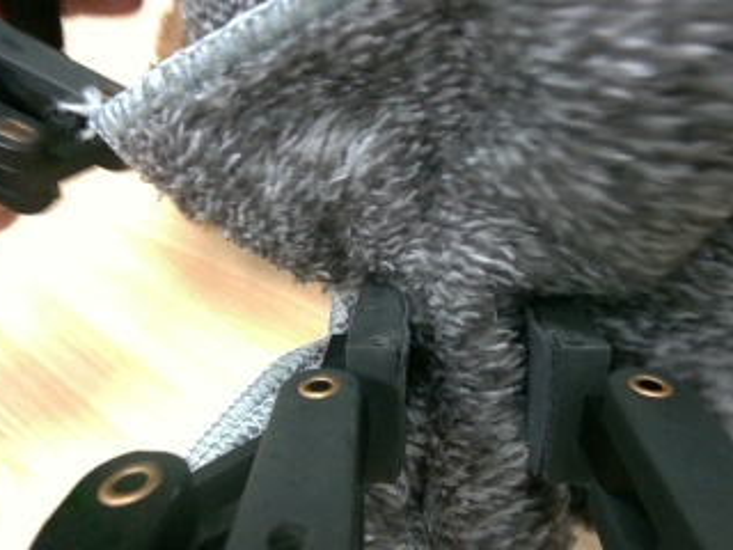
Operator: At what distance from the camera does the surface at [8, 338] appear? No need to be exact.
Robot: 274 millimeters.
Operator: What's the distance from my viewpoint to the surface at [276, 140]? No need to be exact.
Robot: 83 millimeters.
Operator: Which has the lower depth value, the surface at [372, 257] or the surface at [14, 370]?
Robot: The surface at [372, 257].
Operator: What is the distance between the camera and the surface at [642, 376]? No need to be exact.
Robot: 66 millimeters.
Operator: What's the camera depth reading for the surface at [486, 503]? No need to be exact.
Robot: 84 millimeters.
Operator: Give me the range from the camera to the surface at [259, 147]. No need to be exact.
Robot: 84 millimeters.
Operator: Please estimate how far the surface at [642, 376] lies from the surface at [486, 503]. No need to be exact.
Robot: 35 millimeters.
